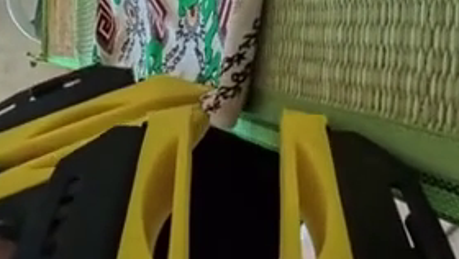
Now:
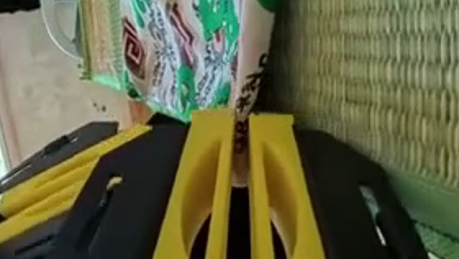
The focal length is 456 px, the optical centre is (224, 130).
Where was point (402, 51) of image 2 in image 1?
[352, 16]
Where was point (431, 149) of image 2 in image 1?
[370, 90]
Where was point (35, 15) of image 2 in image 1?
out of view
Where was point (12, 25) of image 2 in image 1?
out of view
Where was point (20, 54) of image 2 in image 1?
out of view
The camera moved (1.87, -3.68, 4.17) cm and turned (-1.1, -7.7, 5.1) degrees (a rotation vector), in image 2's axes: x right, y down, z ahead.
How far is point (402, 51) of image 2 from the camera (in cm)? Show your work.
In image 1: (352, 16)
Lens distortion: too large to triangulate
Depth by eye: about 16.5 cm
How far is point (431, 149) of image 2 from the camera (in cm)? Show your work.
In image 1: (370, 90)
Lens distortion: too large to triangulate
Depth by eye: about 15.6 cm
